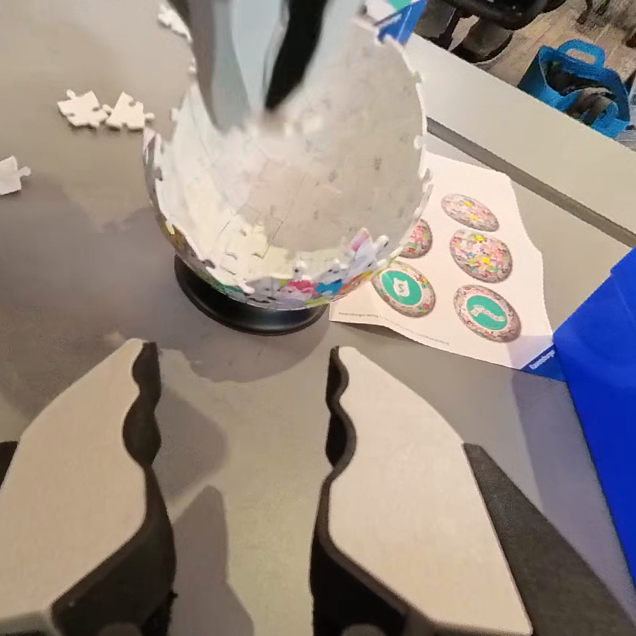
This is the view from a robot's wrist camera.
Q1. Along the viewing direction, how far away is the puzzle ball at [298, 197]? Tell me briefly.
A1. Roughly 28.0 cm from the viewpoint.

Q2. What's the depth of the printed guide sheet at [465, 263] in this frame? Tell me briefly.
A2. 34.1 cm.

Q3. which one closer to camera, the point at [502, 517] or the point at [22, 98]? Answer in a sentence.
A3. The point at [502, 517] is nearer the lens.

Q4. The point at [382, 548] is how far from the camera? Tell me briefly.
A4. 6.9 cm, roughly.

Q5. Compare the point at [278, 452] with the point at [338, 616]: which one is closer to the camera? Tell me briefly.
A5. Going with the point at [338, 616].

